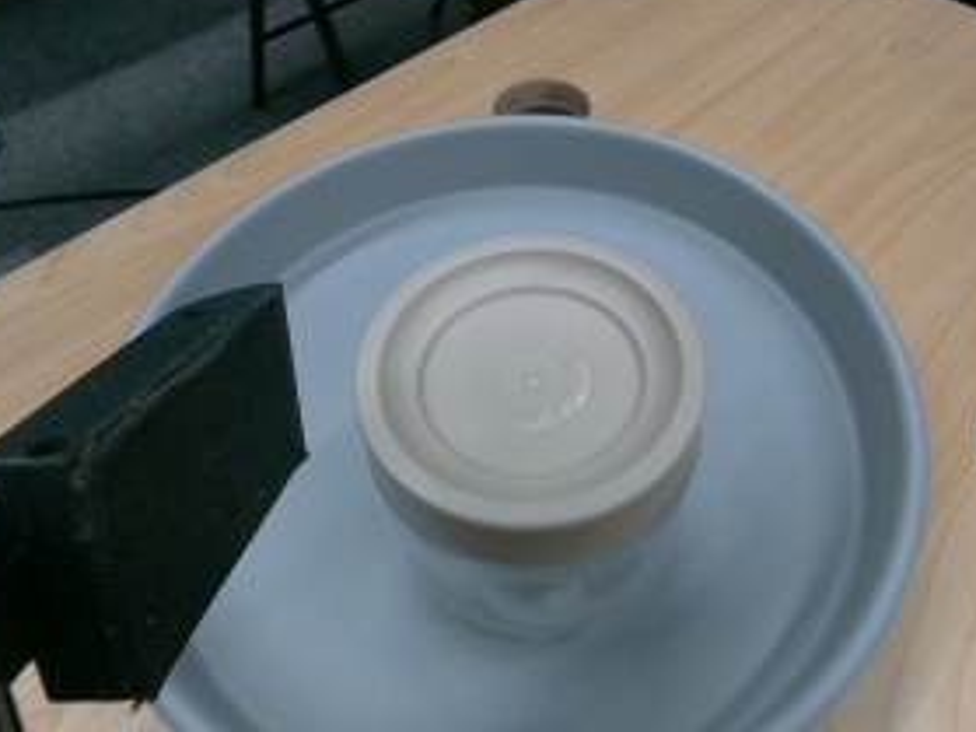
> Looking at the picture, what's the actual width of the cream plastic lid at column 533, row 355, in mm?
73 mm
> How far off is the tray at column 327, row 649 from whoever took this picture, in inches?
8.5 in
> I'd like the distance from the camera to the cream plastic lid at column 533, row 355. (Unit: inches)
6.9 in
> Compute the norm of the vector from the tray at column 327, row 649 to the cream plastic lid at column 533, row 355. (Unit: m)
0.113 m
